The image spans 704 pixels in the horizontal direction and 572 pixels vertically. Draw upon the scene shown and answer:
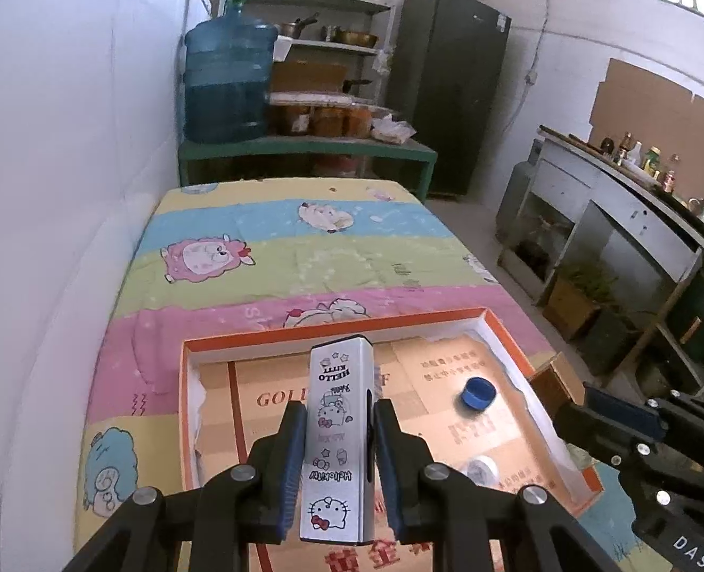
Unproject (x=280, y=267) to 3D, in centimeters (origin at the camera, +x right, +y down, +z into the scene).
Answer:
(-8.5, -2.3, 38.5)

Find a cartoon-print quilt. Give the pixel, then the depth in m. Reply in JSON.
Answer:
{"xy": [292, 252], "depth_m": 0.415}

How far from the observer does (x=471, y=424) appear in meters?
0.245

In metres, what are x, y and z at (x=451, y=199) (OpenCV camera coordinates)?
(0.727, -0.648, 2.278)

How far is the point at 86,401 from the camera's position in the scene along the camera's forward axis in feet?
0.660

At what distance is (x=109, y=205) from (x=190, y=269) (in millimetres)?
139

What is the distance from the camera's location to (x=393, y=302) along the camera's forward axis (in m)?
0.365

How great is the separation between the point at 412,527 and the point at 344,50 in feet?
7.390

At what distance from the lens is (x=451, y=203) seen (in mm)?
2202

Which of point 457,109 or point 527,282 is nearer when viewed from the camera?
point 527,282

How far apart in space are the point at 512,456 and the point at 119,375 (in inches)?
13.80

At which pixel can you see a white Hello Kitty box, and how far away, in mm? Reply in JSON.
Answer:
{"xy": [337, 433], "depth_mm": 105}

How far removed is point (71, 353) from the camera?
7.70 inches

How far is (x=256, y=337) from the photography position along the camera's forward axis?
0.256m

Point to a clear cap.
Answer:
(479,471)

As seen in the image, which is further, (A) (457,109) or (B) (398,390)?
(A) (457,109)

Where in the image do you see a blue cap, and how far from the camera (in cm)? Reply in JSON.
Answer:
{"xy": [476, 393], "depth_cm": 26.0}

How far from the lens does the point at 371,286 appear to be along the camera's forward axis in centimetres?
38.2

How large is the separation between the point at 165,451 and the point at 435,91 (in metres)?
2.161

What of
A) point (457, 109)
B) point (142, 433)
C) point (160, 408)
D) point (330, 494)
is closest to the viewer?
point (330, 494)

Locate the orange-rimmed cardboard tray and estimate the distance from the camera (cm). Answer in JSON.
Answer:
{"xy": [292, 340], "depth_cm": 27.0}

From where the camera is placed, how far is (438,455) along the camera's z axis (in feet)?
0.715
